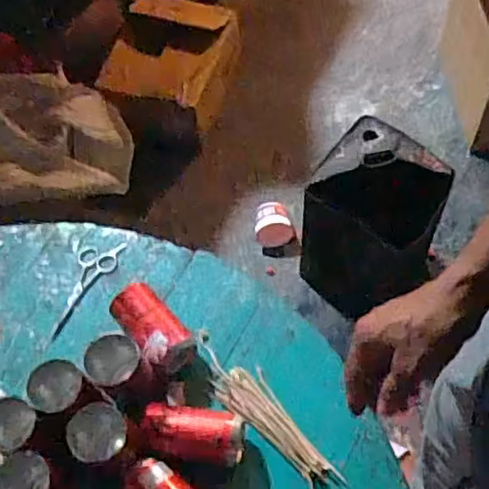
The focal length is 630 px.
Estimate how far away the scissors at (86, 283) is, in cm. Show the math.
Opposite edges: (126, 246), (50, 337)
Real span parallel to the image plane ≈ 14.0 cm
Apparent span = √((126 − 50)² + (337 − 246)²) = 119 px
Distance from the camera = focal length × real span ÷ apparent span = 630 × 14.0 ÷ 119 = 74.1 cm
